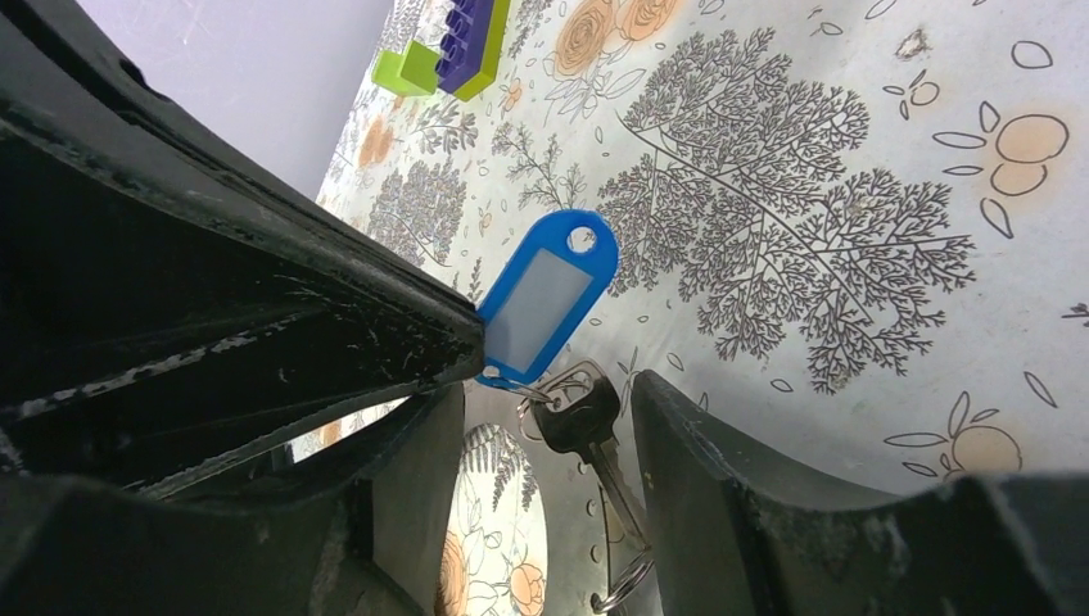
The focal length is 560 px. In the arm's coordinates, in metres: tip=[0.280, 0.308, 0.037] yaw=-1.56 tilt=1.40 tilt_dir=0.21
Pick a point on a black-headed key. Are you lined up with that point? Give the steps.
Black-headed key: pixel (581, 416)
Spot straight below the gripper: (619, 400)
Gap right in the picture ≈ -0.010 m
Gap up in the picture ≈ -0.004 m
Picture right, in the arm's axes = (cos(yaw), sin(yaw)) = (cos(-1.56), sin(-1.56)) = (0.011, -1.000)
Picture up, in the arm's axes = (-sin(yaw), cos(yaw)) = (1.000, 0.011)
Move = gap right × picture right + gap up × picture up = -0.010 × (0.011, -1.000) + (-0.004) × (1.000, 0.011) = (-0.004, 0.010) m
Goal = tip + move = (0.280, 0.308) + (-0.004, 0.010) = (0.276, 0.318) m
Distance to move = √((-0.004)² + 0.010²) = 0.011 m
Lined up (within 0.02 m)? 0.011 < 0.02, so yes
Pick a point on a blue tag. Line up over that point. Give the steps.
Blue tag: pixel (547, 298)
Spot straight below the gripper: (619, 400)
Gap right in the picture ≈ 0.024 m, ignoring height (the point only appears left of the landing spot because of the viewpoint)
Gap up in the picture ≈ 0.009 m
Picture right, in the arm's axes = (cos(yaw), sin(yaw)) = (cos(-1.56), sin(-1.56)) = (0.011, -1.000)
Picture up, in the arm's axes = (-sin(yaw), cos(yaw)) = (1.000, 0.011)
Move = gap right × picture right + gap up × picture up = 0.024 × (0.011, -1.000) + 0.009 × (1.000, 0.011) = (0.009, -0.024) m
Goal = tip + move = (0.280, 0.308) + (0.009, -0.024) = (0.289, 0.284) m
Distance to move = √(0.009² + (-0.024)²) = 0.026 m
Lined up to begin with (within 0.02 m)? 0.026 ≥ 0.02, so no
